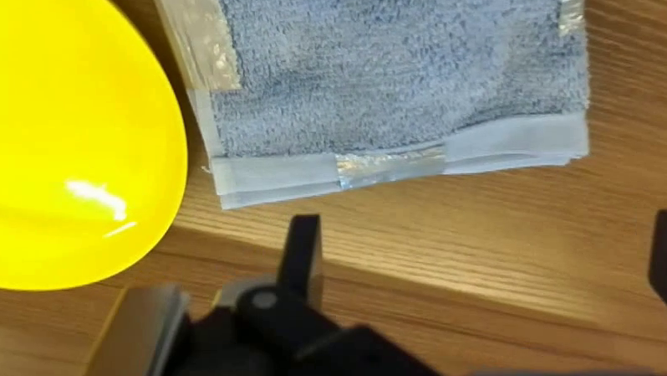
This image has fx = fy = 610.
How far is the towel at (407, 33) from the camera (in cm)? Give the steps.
Physical size ≈ 17.3 cm
Edge pixels: (169, 33), (585, 33)
Apparent size = 585 - 169 = 416 px
Depth = focal length * physical size / apparent size = 610 * 17.3 / 416 = 25.4 cm
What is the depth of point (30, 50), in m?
0.27
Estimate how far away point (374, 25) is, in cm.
25.5
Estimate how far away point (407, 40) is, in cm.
25.7
